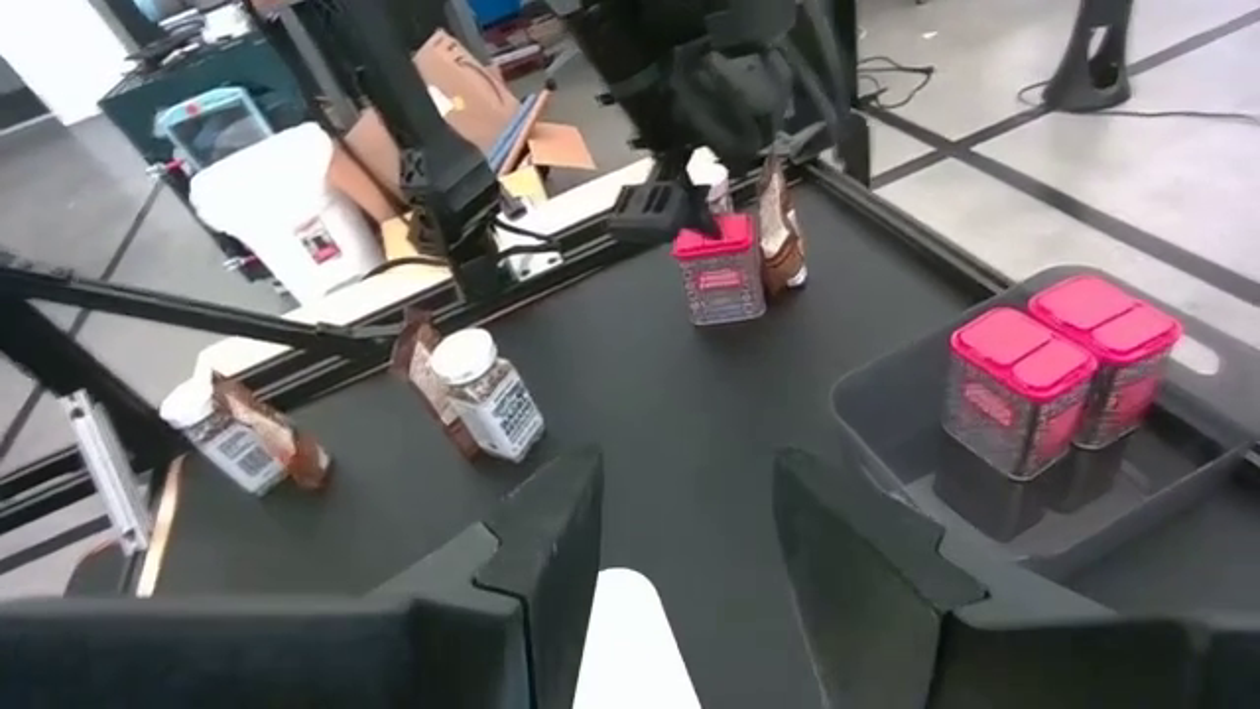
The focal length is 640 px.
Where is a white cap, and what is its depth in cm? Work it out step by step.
Pixel: (465, 353)
Opposite edges: (435, 371), (493, 342)
Span in pixels = √((493 - 435)² + (371 - 342)²) = 65 px
True span ≈ 4.6 cm
Distance from the camera = focal length · true span / span in pixels = 640 · 4.6 / 65 = 45.3 cm
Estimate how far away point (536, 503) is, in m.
0.079
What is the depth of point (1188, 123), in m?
1.955
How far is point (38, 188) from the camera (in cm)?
468.3
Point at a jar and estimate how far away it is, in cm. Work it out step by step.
Pixel: (493, 400)
Opposite edges: (452, 336), (526, 454)
Span in pixels = √((526 - 452)² + (454 - 336)²) = 139 px
True span ≈ 11.0 cm
Distance from the camera = focal length · true span / span in pixels = 640 · 11.0 / 139 = 50.6 cm
